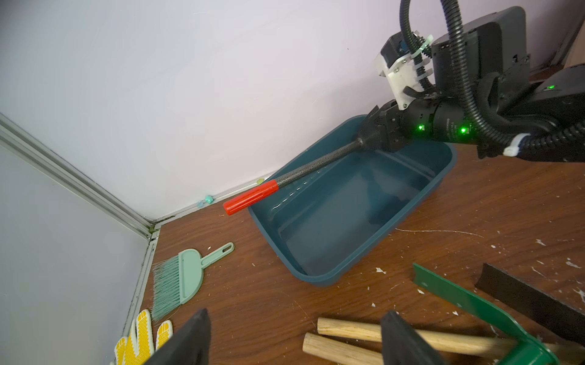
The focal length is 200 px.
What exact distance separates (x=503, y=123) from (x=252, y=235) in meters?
0.42

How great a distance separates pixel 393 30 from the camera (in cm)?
40.8

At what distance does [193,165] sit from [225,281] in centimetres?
28.2

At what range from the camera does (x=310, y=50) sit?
0.40 metres

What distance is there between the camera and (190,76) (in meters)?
0.39

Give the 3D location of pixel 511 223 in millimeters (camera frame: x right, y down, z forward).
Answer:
(348, 36, 326)

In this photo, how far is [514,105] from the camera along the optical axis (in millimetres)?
213

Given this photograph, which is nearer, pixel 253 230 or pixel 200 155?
pixel 253 230

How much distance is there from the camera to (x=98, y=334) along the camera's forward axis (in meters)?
0.40

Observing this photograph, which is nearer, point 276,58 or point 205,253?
point 276,58

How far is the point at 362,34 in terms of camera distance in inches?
15.81

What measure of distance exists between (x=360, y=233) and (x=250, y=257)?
0.22m

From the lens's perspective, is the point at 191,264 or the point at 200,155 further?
the point at 200,155

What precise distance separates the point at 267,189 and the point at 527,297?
0.36m

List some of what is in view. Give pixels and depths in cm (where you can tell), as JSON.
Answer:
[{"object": "hoe", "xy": [316, 167]}, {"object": "box", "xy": [320, 279], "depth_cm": 28.2}]

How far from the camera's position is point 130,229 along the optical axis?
0.55 meters

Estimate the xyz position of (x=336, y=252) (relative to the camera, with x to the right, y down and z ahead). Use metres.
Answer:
(0.079, 0.091, 0.373)

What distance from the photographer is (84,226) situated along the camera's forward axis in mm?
449
